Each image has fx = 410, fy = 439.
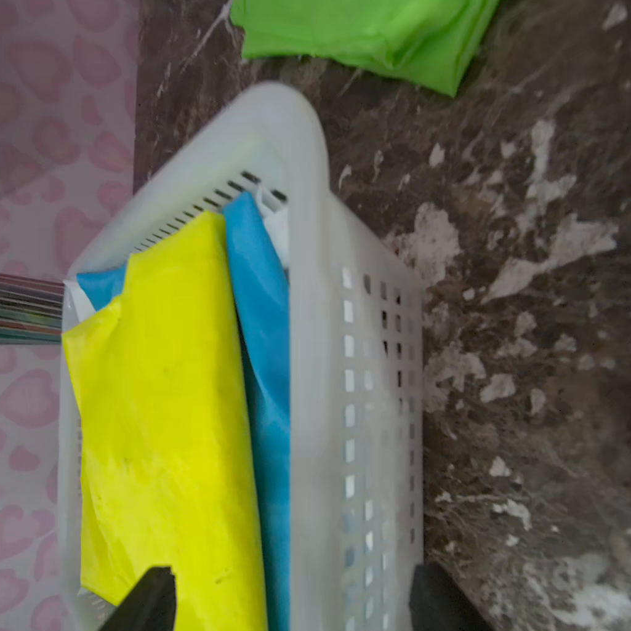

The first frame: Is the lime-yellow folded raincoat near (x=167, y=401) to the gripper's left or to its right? left
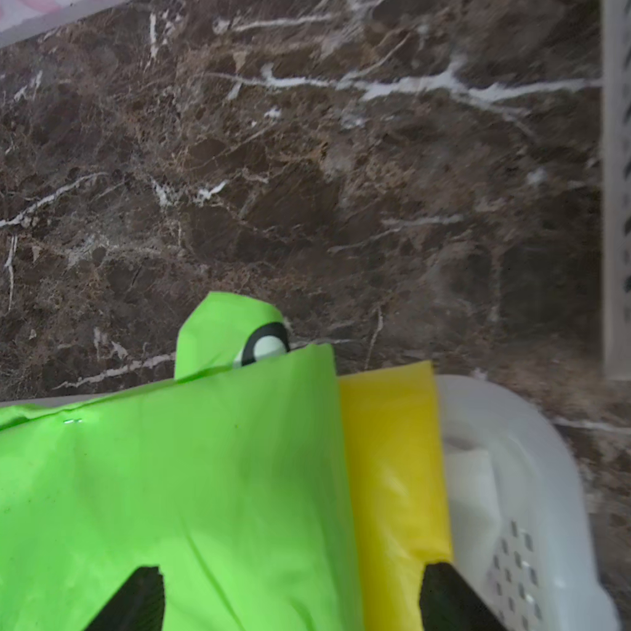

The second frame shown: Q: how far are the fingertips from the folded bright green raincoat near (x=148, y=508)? 6.9 centimeters
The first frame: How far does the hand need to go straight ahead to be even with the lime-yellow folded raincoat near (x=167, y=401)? 9.1 centimeters
